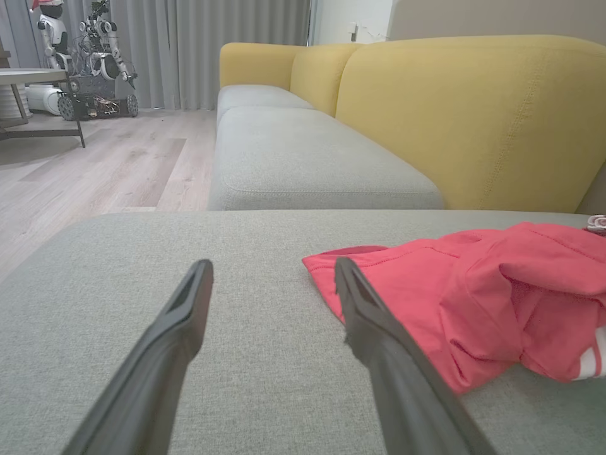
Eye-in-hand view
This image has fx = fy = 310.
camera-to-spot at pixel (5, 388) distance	19.7 cm
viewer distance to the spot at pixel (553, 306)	24.0 cm
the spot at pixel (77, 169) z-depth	158.8 cm
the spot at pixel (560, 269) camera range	23.1 cm
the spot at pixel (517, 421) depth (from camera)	22.8 cm
